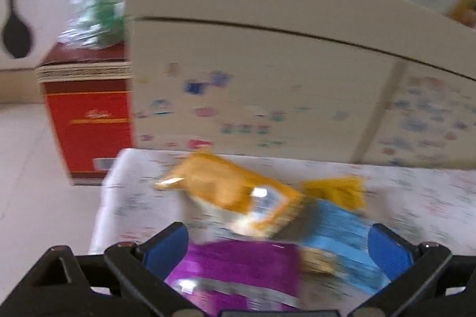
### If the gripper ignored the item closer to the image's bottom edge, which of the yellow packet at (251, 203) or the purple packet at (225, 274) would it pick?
The yellow packet

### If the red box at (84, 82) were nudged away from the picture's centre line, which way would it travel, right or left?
Left

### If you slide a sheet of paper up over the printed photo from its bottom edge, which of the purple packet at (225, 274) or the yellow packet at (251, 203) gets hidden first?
The purple packet

